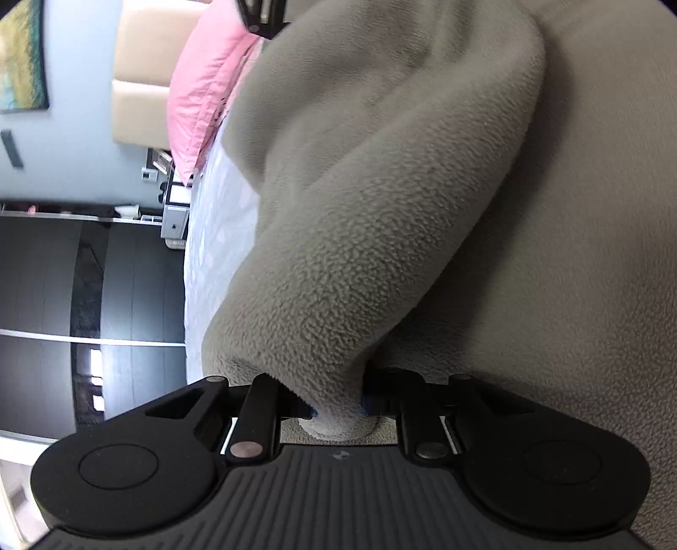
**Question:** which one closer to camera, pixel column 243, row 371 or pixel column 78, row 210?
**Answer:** pixel column 243, row 371

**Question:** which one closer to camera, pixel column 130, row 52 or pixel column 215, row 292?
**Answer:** pixel column 215, row 292

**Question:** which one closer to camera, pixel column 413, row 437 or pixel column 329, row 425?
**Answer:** pixel column 413, row 437

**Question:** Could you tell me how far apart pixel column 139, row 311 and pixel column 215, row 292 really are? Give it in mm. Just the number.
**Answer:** 1697

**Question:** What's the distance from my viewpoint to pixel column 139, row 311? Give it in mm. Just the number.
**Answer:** 1872

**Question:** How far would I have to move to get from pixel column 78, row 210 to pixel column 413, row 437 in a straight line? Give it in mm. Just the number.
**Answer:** 2710

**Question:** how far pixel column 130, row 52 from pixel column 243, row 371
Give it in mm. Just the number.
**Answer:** 1432

